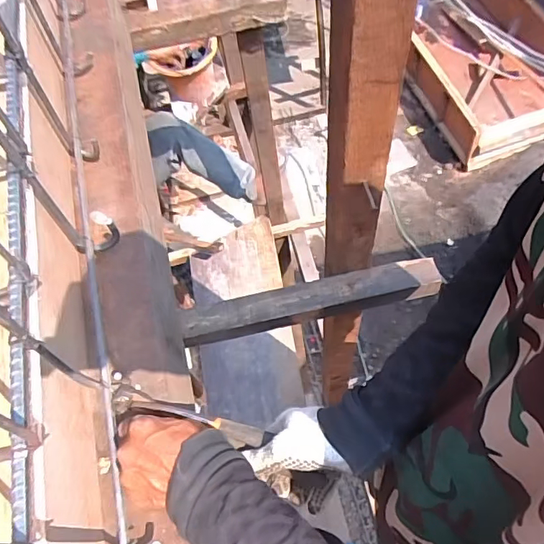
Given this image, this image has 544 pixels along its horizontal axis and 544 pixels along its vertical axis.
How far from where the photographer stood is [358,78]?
1.441ft

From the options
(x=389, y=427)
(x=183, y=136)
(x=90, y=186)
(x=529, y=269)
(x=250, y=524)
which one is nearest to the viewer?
(x=529, y=269)

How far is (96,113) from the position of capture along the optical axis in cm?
74.8

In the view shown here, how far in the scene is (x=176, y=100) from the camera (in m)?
1.88

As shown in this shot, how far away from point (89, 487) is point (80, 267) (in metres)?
0.26

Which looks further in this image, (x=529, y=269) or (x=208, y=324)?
(x=208, y=324)

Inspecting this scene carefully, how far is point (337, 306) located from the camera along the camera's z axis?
0.68 metres

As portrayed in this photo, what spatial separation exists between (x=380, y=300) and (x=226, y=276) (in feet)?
3.06

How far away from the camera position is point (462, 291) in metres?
0.42

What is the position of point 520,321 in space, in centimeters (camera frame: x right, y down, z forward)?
(14.4, 3.0, 26.6)

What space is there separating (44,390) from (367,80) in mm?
390

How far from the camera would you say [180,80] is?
72.59 inches

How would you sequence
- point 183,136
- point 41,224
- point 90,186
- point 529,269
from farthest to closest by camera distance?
point 183,136 > point 90,186 > point 41,224 > point 529,269

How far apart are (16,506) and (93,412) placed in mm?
173

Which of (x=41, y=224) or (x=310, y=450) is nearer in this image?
(x=310, y=450)

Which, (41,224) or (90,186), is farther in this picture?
(90,186)

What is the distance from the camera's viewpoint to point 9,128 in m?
0.51

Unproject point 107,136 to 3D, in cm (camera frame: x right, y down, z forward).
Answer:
(-21.7, -17.4, 71.0)

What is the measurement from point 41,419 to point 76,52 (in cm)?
57.3

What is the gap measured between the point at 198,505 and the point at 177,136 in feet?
4.67

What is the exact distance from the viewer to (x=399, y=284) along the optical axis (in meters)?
0.68

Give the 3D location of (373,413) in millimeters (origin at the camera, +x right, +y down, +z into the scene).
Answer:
(87, 122, 392)

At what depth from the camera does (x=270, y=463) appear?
1.380ft
